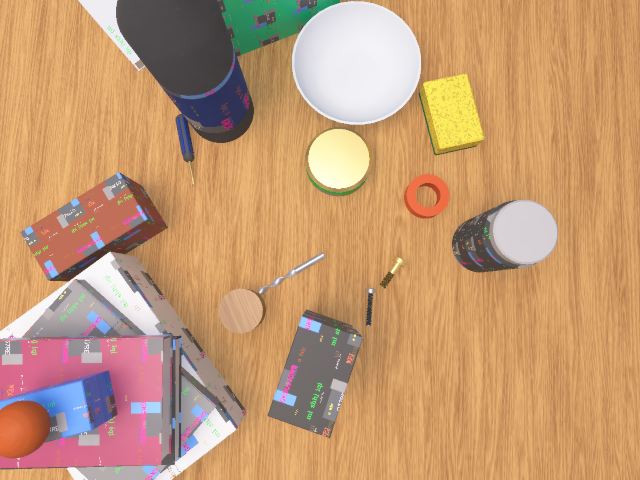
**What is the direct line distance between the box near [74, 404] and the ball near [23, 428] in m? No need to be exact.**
0.04

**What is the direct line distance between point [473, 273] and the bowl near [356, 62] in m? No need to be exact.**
0.32

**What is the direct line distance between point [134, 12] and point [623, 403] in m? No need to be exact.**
0.70

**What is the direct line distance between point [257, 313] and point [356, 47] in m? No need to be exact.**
0.38

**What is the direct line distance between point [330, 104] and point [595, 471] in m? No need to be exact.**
0.58

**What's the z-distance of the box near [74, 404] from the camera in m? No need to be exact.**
0.40

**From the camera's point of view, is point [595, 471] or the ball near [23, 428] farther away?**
point [595, 471]

